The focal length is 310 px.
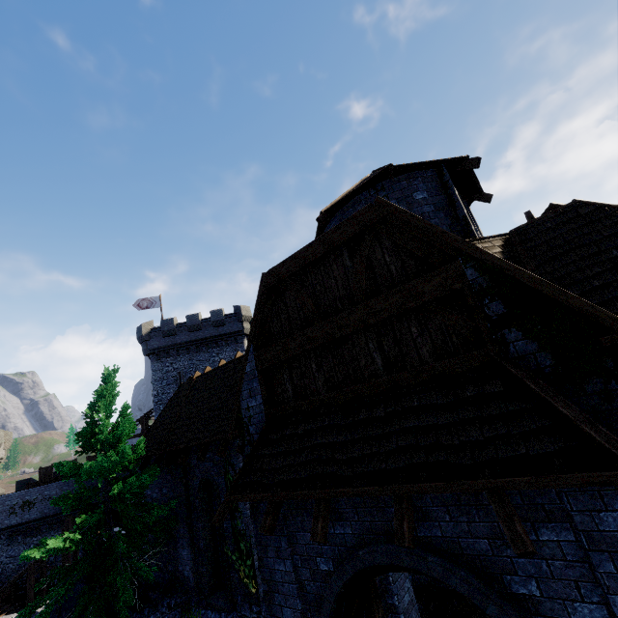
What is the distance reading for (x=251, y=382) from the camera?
6.75m

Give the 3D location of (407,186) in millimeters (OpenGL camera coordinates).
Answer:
(2848, 3515, -8891)

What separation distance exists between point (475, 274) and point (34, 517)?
132 feet

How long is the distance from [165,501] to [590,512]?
15768 millimetres

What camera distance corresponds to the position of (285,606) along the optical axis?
5.58 m

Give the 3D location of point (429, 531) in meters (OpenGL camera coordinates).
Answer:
(1.66, -3.07, -4.26)

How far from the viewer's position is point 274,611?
5.72m

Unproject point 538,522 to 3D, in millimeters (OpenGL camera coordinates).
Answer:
(2634, -2456, -3549)

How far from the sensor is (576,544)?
3332mm

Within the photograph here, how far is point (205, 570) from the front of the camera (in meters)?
11.8

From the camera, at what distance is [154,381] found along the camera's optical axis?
102 feet

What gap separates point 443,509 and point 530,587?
1.07 m

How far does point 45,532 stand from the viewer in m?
27.7

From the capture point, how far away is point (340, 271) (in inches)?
225

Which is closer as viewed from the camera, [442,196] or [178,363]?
[442,196]

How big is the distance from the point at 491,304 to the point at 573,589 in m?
3.18

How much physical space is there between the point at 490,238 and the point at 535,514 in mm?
6327

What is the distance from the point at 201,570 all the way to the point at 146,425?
26.1 meters

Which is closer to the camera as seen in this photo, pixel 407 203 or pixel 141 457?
pixel 407 203

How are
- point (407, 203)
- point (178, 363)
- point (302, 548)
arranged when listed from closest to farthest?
point (302, 548)
point (407, 203)
point (178, 363)

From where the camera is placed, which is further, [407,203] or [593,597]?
[407,203]

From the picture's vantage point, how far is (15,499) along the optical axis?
2775 centimetres

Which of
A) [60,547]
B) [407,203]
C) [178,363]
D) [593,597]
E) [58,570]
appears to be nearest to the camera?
[593,597]
